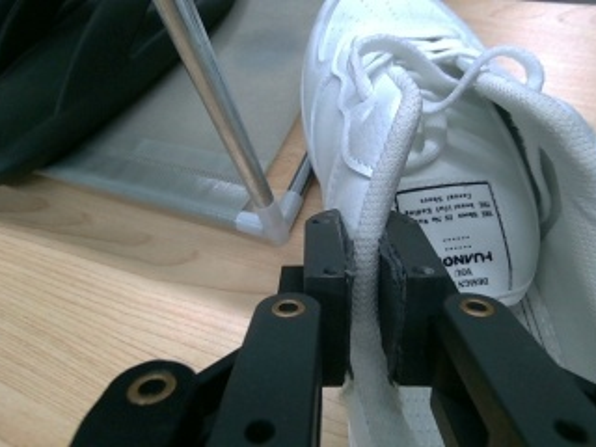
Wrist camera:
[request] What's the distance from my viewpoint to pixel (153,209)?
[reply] 24.8 cm
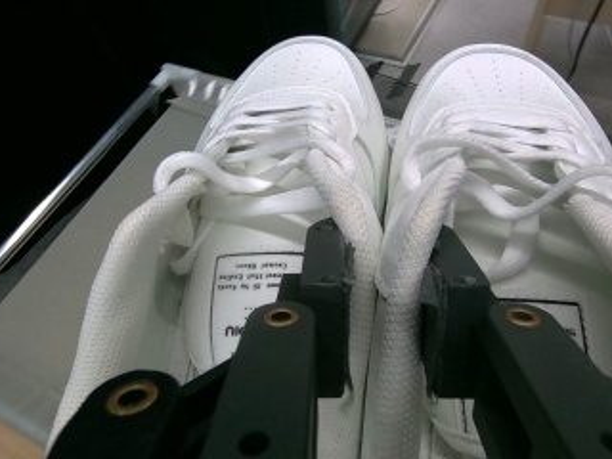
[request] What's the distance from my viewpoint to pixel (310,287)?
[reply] 7.8 cm
